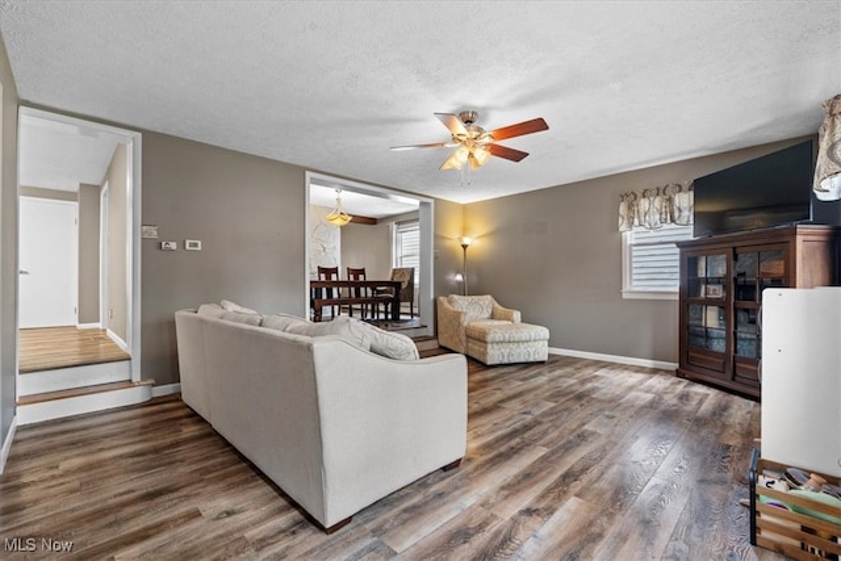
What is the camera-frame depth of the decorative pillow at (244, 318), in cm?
224.0
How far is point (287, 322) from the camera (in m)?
1.97
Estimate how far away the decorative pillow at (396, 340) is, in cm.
178.6
